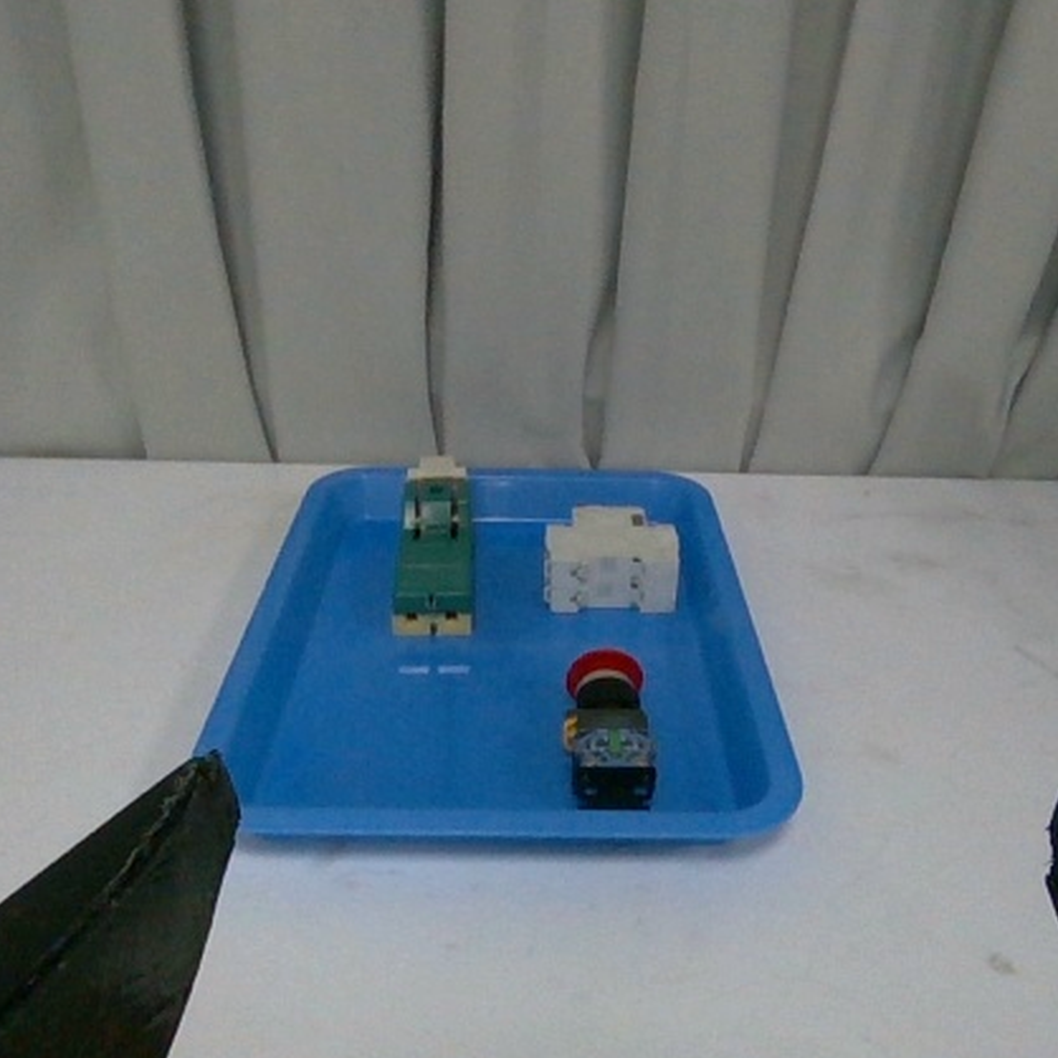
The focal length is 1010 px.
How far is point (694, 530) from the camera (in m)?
0.616
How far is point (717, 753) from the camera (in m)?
0.482
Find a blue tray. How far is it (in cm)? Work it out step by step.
Position in the image: (353, 730)
Endpoints: (240, 652), (761, 657)
Size in pixels = sqrt((761 - 240)^2 + (657 - 652)^2) = 521 px
Physical size ≈ 25.6 cm
Depth = focal length * physical size / size in pixels = 1010 * 25.6 / 521 = 49.6 cm
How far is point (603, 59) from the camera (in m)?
0.577
